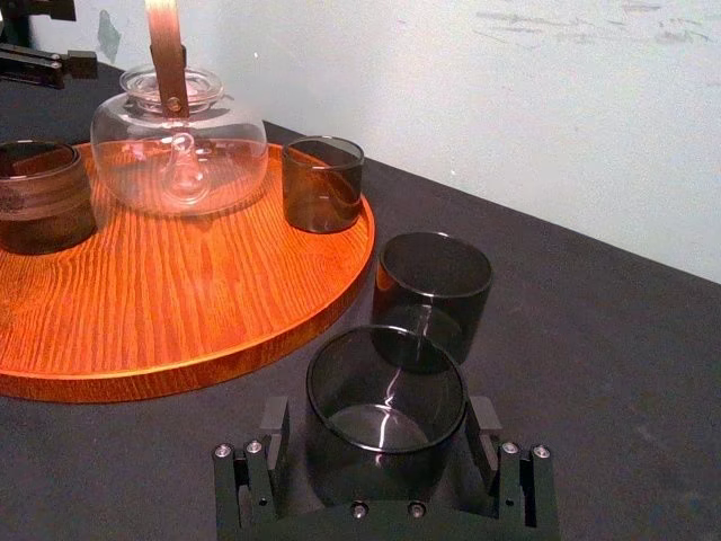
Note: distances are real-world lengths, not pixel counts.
From the spot at (x=653, y=289), how far is the spot at (x=428, y=238)? -> 20.2 cm.
Tell me the distance between the camera and the spot at (x=305, y=21). -> 48.5 cm.
Depth of the spot at (x=461, y=79) from the viewer? -> 41.7 cm.
What's the depth of the spot at (x=177, y=59) in this frame? -> 29.2 cm.
At what distance from the camera does the spot at (x=428, y=238) appear? -> 27.4 cm.
